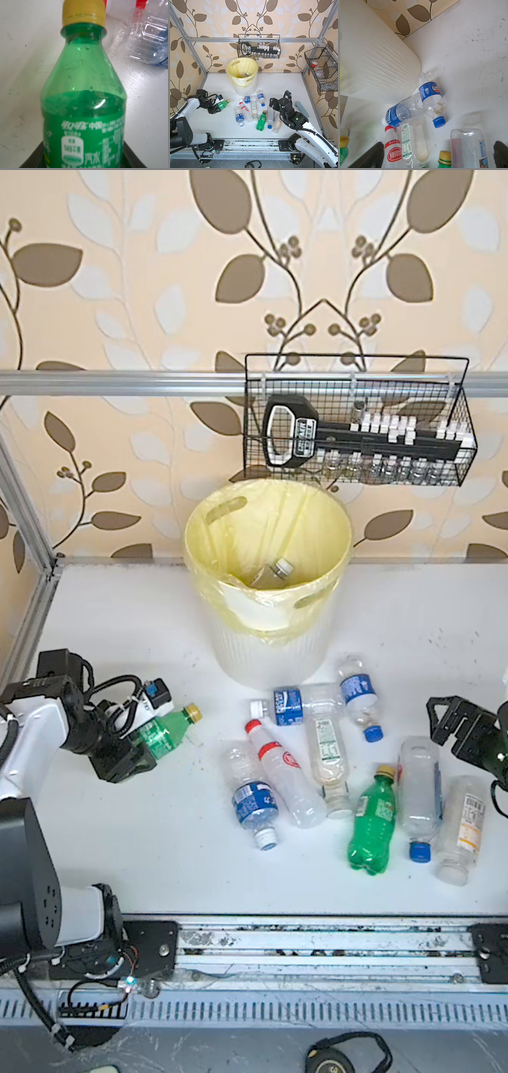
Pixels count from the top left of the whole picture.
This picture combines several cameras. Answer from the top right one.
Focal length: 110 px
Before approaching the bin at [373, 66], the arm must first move 0.160 m left and 0.008 m up.
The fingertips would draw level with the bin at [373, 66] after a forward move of 0.196 m.
